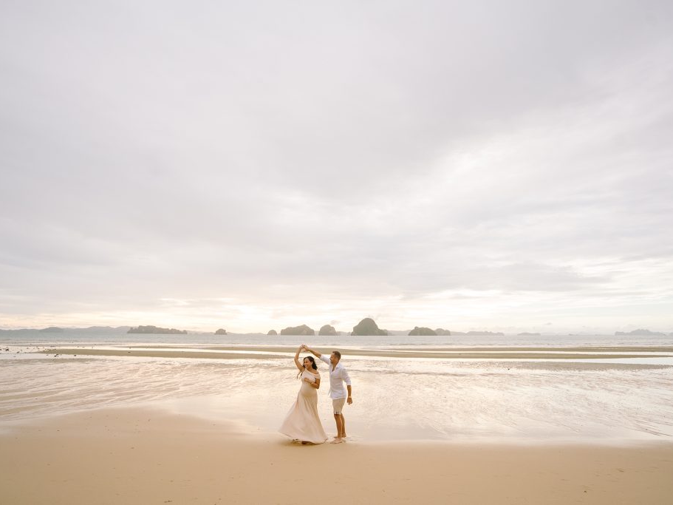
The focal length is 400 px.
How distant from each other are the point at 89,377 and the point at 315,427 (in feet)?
62.9

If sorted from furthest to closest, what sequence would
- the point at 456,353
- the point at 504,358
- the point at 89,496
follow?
the point at 456,353 → the point at 504,358 → the point at 89,496

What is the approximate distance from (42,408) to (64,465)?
24.9 ft

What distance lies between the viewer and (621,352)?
2147 inches

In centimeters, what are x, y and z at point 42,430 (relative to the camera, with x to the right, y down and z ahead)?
(-815, 496, 1090)

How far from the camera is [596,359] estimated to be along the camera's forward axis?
40.4 meters

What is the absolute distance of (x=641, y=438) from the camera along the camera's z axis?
36.4 feet

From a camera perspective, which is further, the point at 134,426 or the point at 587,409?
the point at 587,409

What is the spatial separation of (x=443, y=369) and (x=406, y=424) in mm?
19222

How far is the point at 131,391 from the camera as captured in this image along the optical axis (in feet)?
60.4

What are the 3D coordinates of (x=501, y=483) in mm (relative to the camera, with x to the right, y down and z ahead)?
(3094, 4338, 7543)

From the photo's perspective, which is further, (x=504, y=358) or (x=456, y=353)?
(x=456, y=353)

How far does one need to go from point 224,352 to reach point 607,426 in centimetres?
4513

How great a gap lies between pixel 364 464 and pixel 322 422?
452cm

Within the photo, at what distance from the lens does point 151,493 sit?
6.87m

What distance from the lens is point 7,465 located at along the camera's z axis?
8.17 m

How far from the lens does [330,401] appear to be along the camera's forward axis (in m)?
16.2

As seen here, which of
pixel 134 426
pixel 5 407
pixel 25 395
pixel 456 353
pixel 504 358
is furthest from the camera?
pixel 456 353

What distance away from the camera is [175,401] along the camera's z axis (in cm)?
1605

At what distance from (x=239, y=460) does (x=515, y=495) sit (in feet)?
18.0

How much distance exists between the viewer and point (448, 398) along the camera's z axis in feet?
56.0

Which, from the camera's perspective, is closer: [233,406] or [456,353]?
[233,406]

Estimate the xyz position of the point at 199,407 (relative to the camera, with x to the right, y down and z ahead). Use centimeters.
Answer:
(-514, 587, 1490)
